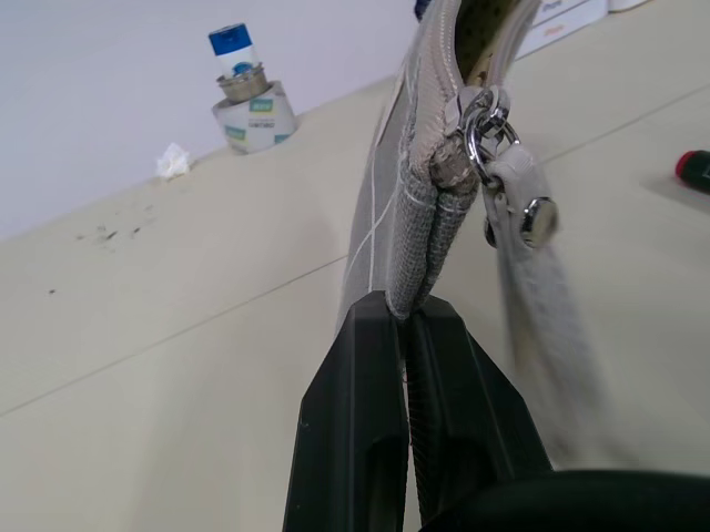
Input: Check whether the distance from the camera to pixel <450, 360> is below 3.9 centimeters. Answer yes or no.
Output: no
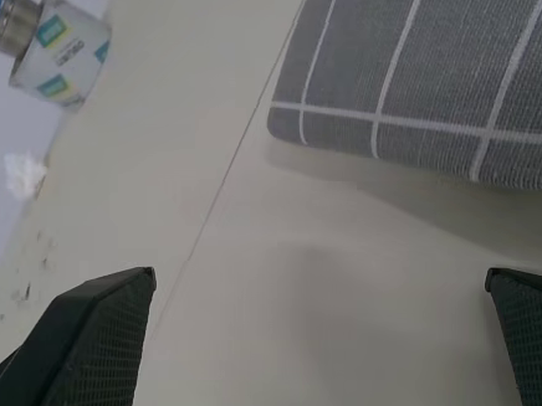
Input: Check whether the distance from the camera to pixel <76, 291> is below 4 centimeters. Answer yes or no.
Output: no
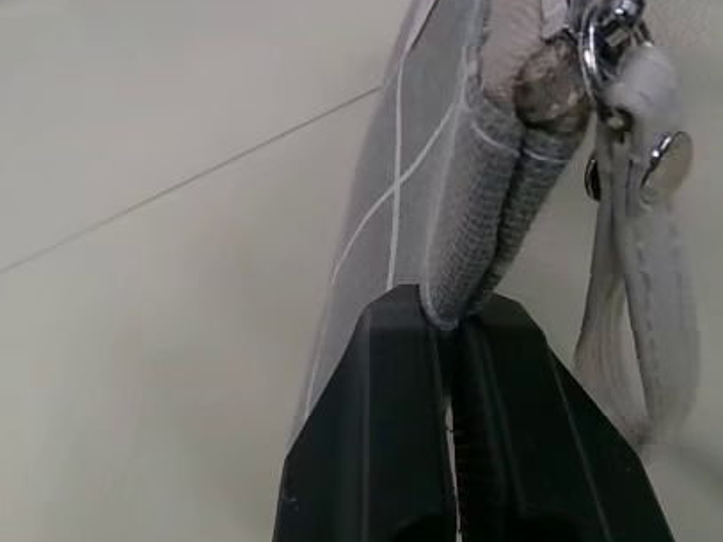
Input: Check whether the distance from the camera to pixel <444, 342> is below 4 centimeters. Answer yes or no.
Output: no
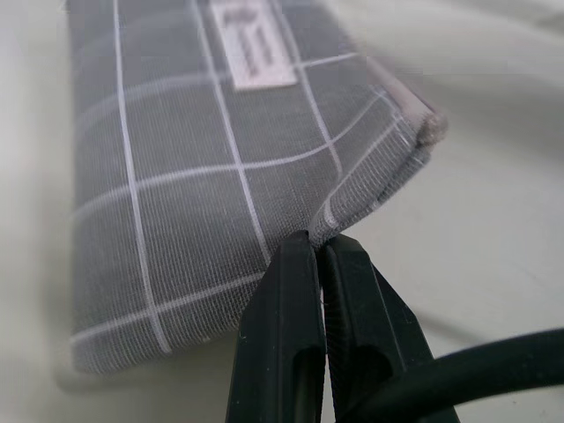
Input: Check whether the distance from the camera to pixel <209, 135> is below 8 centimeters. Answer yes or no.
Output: no
